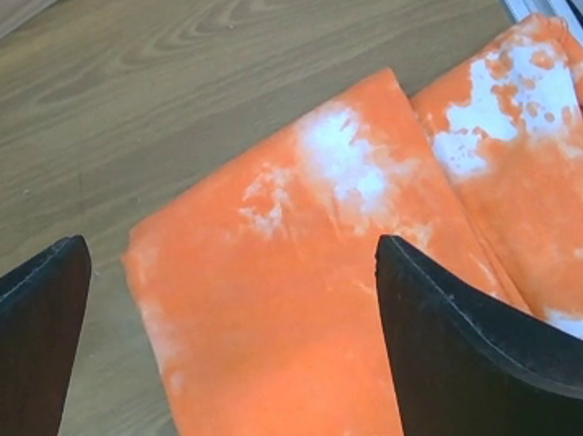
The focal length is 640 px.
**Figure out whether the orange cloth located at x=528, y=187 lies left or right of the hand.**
right

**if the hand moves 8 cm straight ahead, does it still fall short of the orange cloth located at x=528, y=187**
yes

